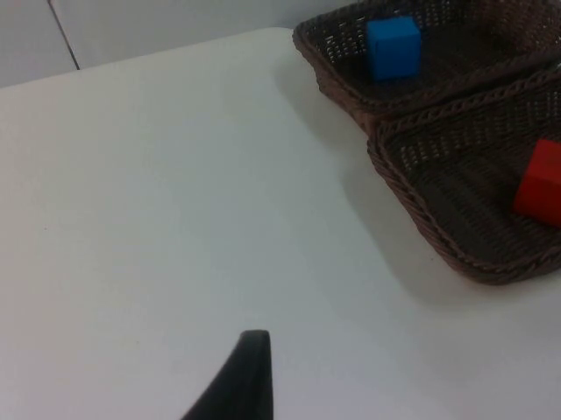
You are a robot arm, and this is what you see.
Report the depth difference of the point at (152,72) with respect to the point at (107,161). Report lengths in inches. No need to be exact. 4 inches
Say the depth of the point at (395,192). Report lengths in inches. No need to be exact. 18 inches
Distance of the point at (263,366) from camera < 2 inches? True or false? false
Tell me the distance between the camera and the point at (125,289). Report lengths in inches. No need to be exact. 19 inches
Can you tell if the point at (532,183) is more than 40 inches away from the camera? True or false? false
